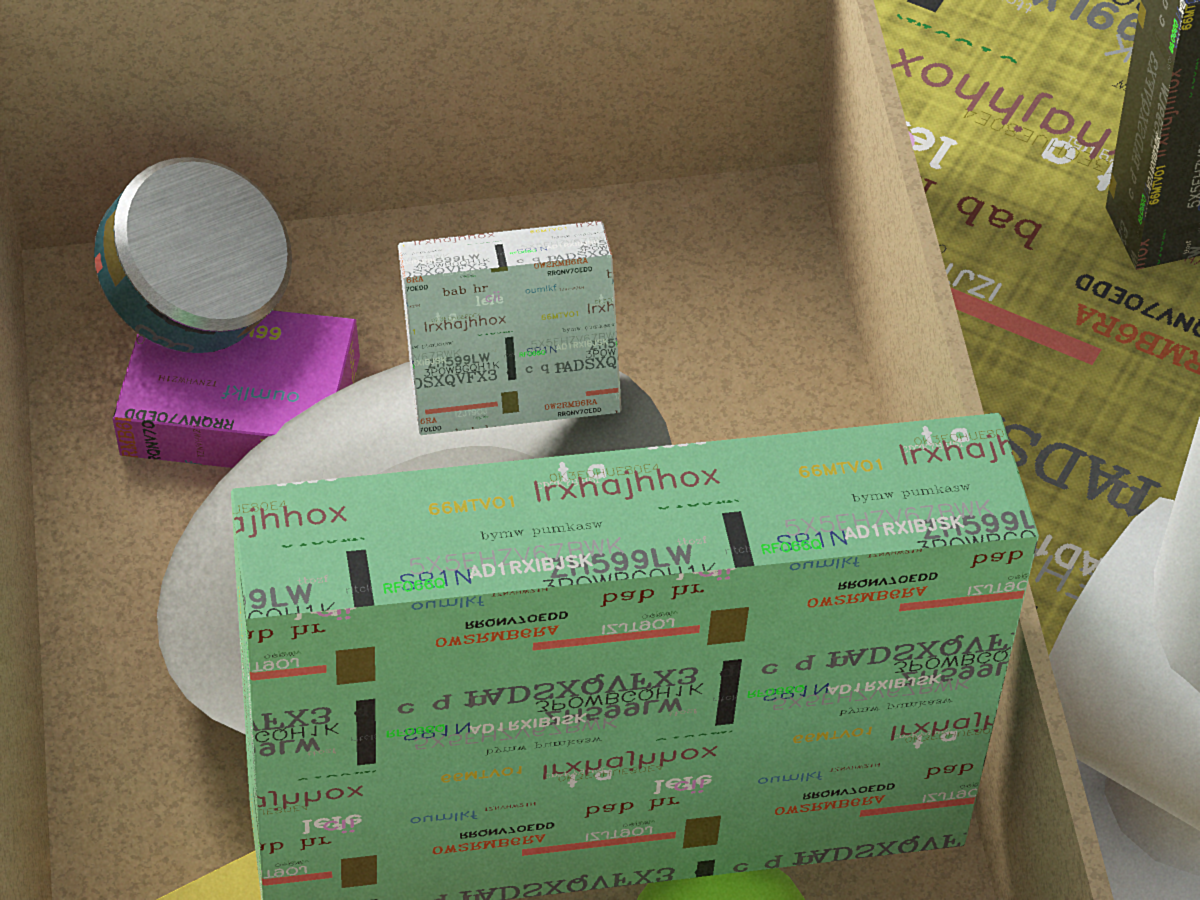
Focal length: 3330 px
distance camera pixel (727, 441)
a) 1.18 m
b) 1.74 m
a

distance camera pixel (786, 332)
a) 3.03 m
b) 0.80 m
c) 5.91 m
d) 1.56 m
d

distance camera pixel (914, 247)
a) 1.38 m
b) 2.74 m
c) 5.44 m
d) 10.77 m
a

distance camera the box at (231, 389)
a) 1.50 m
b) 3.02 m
a

